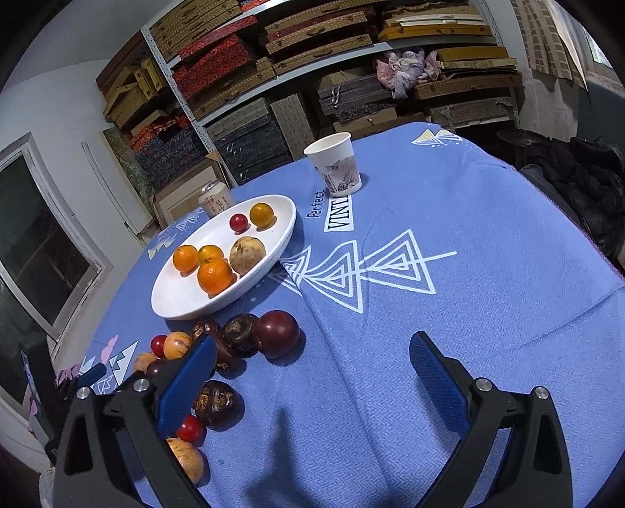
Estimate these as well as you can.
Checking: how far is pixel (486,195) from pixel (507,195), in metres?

It's about 0.028 metres.

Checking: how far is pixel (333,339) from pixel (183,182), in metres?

It's about 1.525 metres.

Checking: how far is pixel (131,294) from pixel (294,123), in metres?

It's about 1.170 metres.

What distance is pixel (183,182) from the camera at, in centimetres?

About 129.6 centimetres from the camera.

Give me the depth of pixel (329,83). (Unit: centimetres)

Depth: 101.0 centimetres.

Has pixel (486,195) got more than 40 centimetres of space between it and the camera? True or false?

False.

